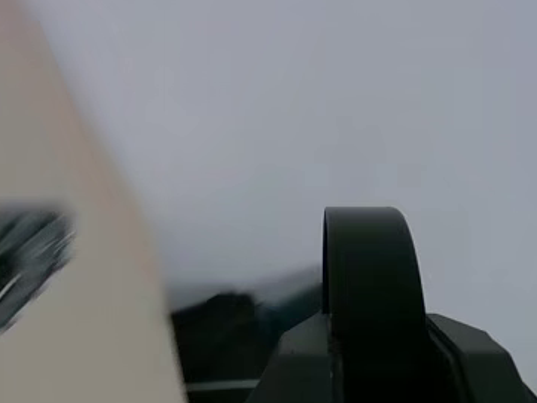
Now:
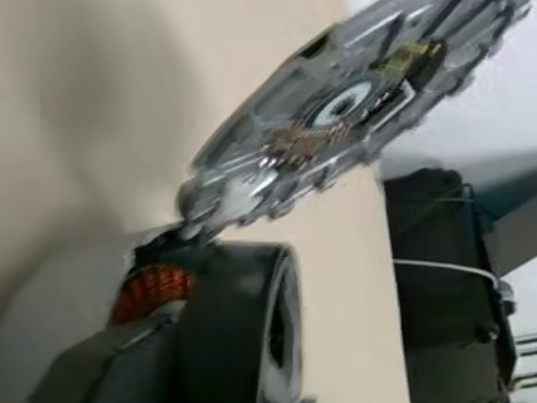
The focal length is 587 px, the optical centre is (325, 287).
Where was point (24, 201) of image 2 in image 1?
out of view
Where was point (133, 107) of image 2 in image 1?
out of view
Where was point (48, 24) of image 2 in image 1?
out of view
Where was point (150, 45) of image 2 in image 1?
out of view
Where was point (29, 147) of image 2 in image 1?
out of view
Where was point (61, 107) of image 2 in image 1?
out of view
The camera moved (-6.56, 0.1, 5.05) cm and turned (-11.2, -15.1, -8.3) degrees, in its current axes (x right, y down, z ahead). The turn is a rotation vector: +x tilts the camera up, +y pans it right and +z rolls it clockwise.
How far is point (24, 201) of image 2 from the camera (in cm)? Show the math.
In image 1: out of view, so can't triangulate
Depth ≈ 11.9 cm
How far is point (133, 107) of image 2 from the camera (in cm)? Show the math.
In image 1: out of view, so can't triangulate
Depth ≈ 16.8 cm
